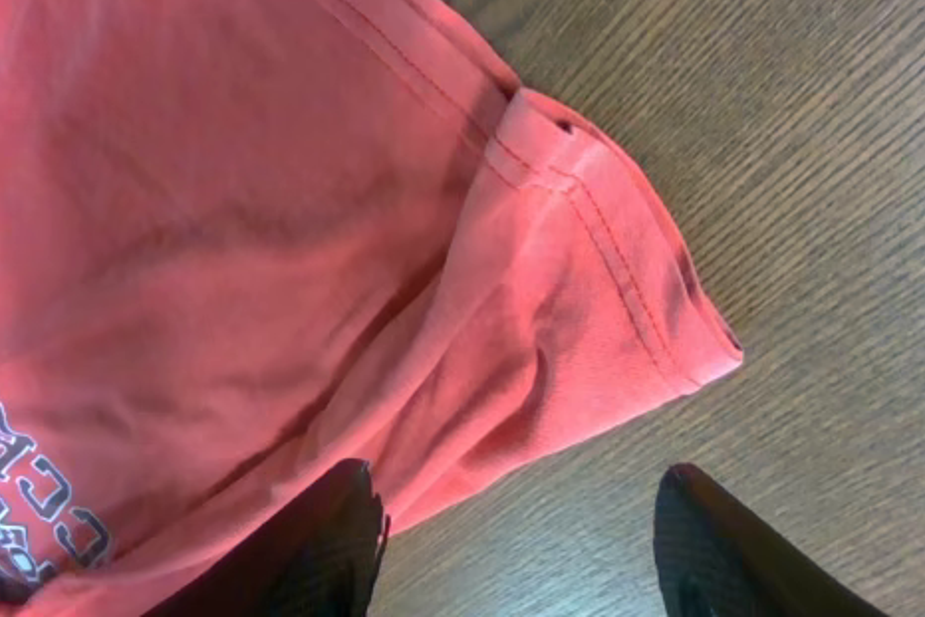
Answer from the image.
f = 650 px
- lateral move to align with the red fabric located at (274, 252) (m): 0.089 to the left
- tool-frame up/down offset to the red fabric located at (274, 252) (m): 0.026 down
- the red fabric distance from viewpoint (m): 0.238
